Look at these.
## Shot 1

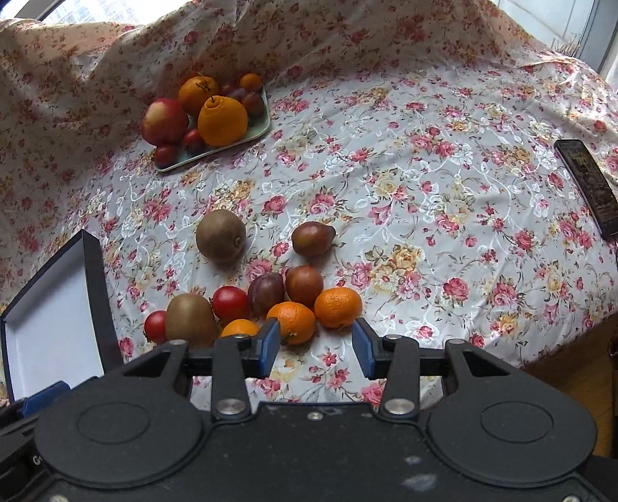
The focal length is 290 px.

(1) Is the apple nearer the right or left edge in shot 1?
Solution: Left.
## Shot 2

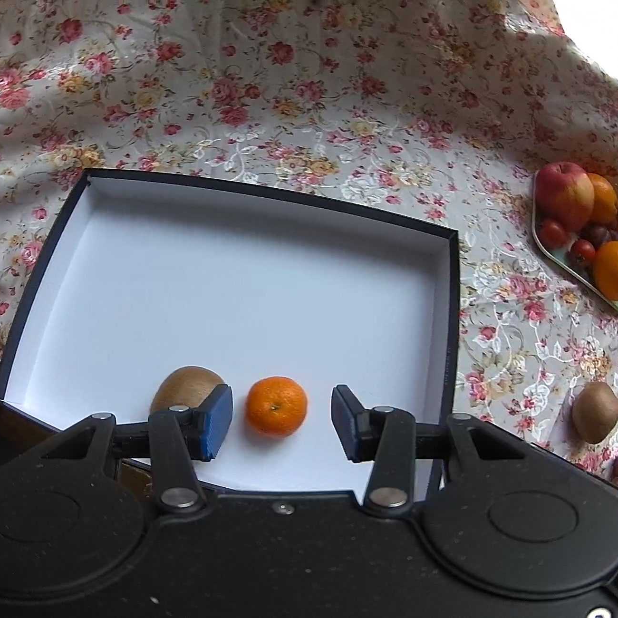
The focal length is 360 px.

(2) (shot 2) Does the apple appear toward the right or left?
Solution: Right.
